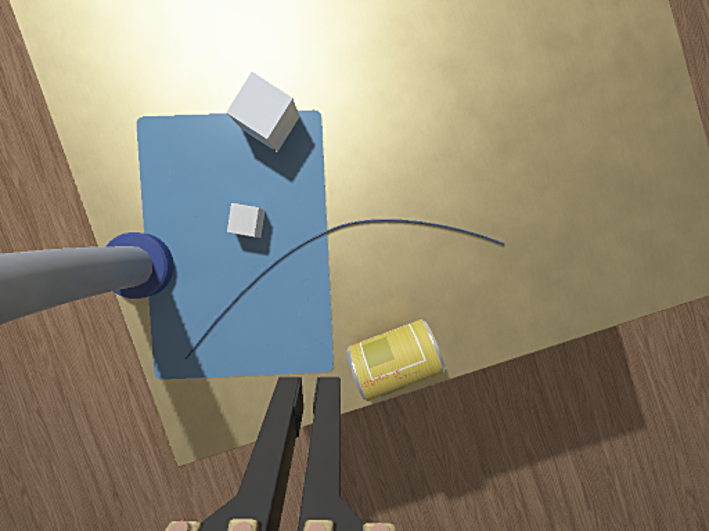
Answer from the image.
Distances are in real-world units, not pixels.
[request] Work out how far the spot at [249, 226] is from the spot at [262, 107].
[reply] around 15 cm
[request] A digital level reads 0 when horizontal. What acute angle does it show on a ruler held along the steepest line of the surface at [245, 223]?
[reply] around 0 deg
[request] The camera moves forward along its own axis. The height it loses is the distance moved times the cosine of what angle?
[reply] around 3 deg
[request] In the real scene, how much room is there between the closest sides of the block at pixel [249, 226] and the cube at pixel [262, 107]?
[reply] around 8 cm
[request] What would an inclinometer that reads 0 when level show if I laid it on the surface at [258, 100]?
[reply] around 0 deg
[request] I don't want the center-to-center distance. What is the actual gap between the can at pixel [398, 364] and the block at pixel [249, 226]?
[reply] around 19 cm
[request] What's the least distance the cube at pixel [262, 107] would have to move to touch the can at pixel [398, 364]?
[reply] around 28 cm
